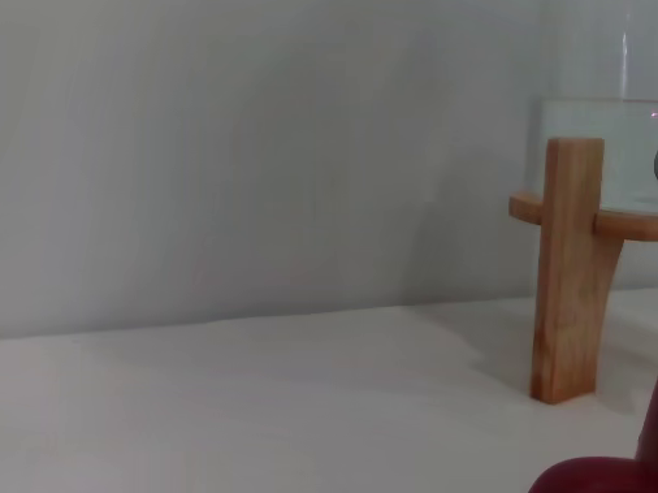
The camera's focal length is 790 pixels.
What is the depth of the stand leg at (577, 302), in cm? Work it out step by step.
Physical size ≈ 13.8 cm
Edge pixels: (571, 397), (588, 140)
Size in pixels = √((588 - 571)² + (397 - 140)²) = 258 px
Distance from the camera = focal length · physical size / size in pixels = 790 · 13.8 / 258 = 42.3 cm
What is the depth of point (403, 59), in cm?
58.8
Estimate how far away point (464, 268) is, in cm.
63.2
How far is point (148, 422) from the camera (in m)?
0.38
